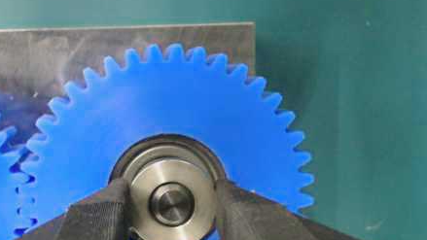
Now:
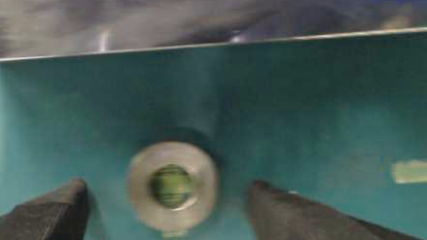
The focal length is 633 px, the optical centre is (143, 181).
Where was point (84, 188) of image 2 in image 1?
on the gripper
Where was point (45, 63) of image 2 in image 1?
out of view
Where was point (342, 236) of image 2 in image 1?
on the gripper
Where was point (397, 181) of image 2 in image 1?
out of view
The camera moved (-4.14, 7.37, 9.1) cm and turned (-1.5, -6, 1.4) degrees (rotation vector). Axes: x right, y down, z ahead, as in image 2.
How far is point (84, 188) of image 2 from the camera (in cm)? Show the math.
In image 1: it moves with the camera, so can't triangulate
Depth by eye ≈ 15.1 cm
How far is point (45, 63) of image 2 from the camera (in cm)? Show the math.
In image 1: out of view, so can't triangulate
Depth by eye ≈ 16.3 cm
